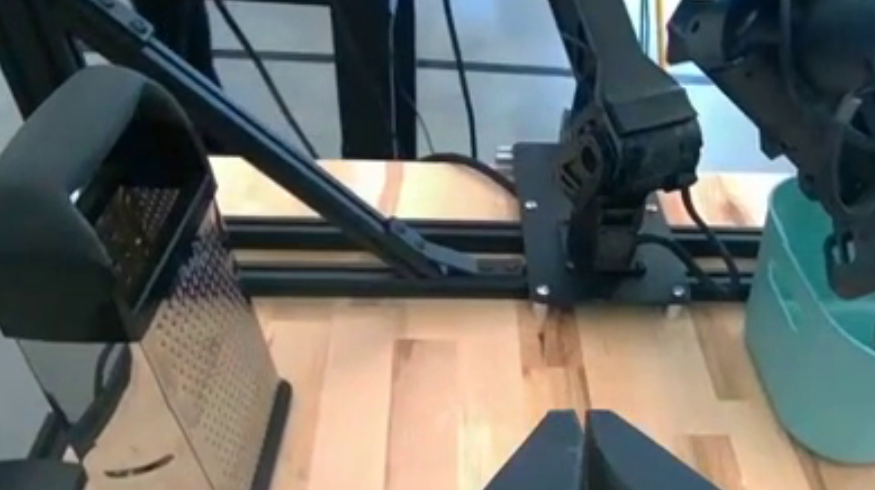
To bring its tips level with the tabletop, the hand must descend 31.5 cm.
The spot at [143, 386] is 14.2 cm above the tabletop.
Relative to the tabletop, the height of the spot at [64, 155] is 23.9 cm.
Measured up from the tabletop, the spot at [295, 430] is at 0.0 cm.
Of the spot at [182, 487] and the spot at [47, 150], the spot at [182, 487] is lower.
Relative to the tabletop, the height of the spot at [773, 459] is 0.0 cm.
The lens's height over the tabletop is 40.5 cm.
